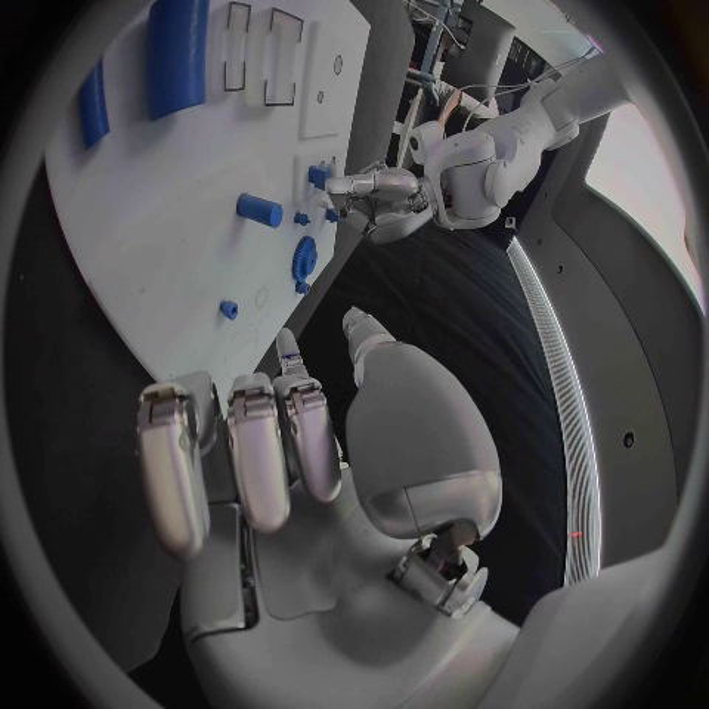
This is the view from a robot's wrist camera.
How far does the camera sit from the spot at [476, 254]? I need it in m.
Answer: About 1.741 metres.
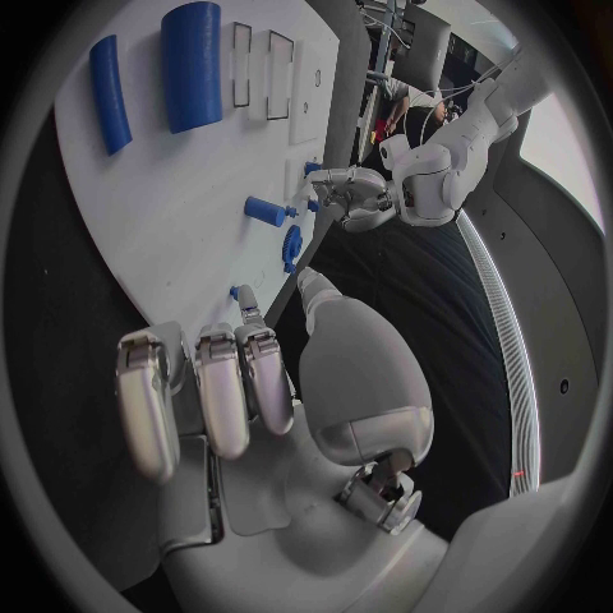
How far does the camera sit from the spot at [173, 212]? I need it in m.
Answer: About 0.087 metres.
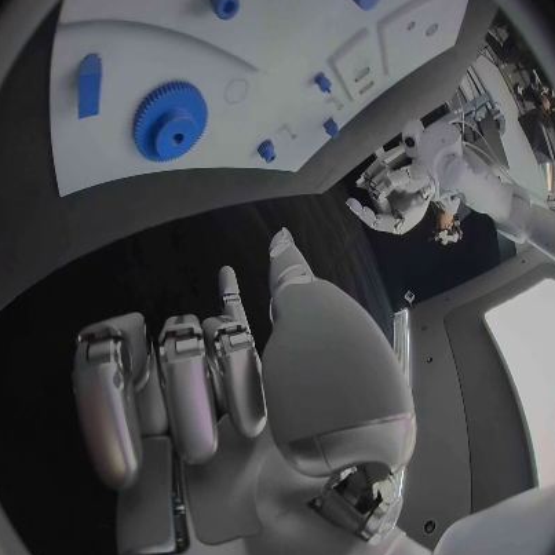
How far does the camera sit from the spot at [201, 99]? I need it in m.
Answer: About 0.110 metres.
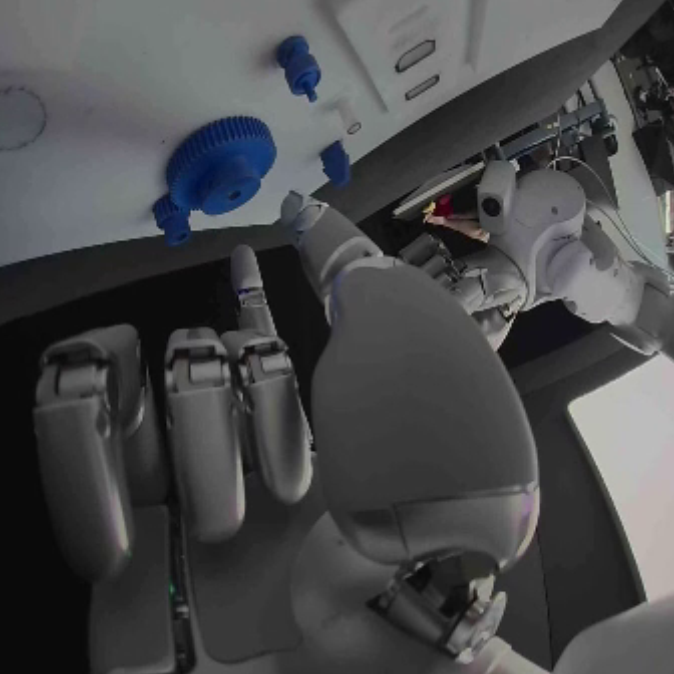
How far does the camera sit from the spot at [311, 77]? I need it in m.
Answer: About 0.081 metres.
